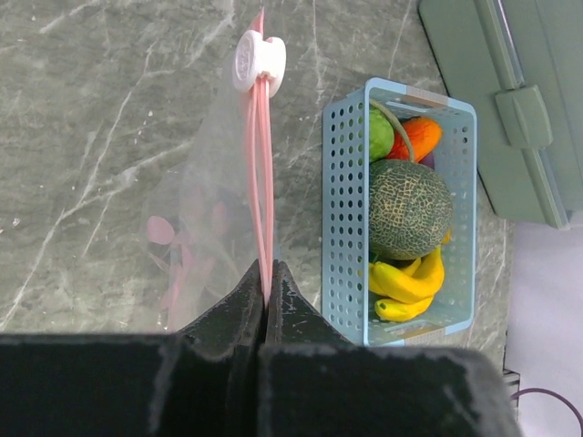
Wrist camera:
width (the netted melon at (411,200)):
9.1 centimetres.
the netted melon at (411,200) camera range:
40.4 centimetres.
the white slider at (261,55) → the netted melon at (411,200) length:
33.1 centimetres.
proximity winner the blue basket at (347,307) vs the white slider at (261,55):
The white slider.
